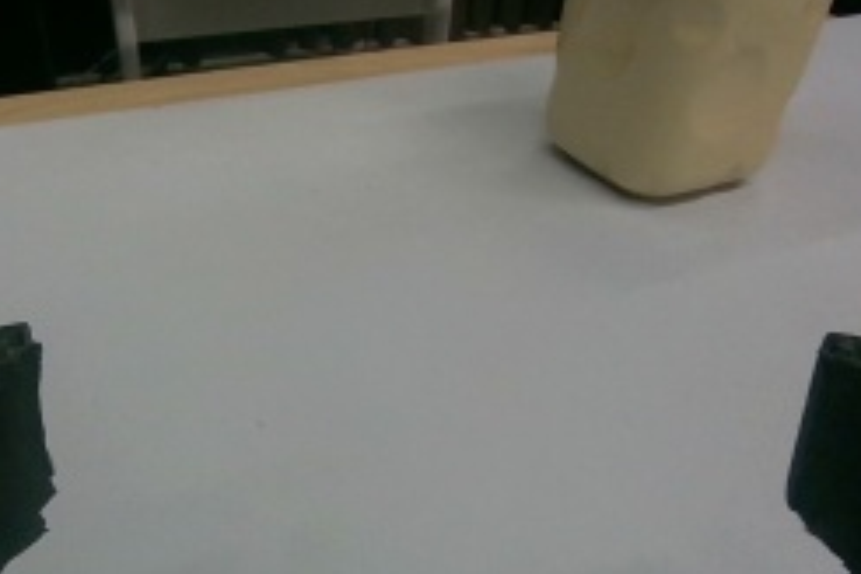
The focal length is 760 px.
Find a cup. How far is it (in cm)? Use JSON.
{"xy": [698, 54], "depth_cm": 28.7}
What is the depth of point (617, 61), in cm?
31.0
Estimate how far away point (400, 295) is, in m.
0.272
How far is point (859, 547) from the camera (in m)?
0.082
